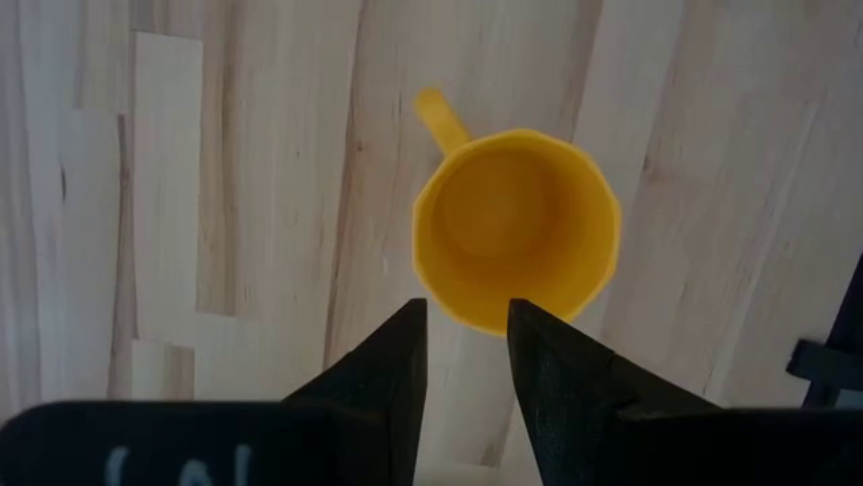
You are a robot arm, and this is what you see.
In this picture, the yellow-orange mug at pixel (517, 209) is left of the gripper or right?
right
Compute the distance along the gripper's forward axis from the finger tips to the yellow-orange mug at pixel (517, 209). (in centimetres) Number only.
16.9
